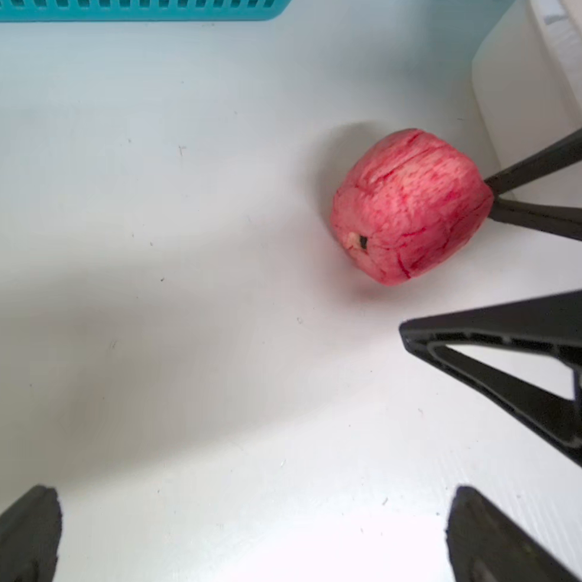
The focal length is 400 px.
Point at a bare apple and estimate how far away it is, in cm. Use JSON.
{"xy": [410, 205], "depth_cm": 18.1}
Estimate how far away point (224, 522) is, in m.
0.182
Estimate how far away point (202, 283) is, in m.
0.205
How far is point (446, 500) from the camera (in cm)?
21.0
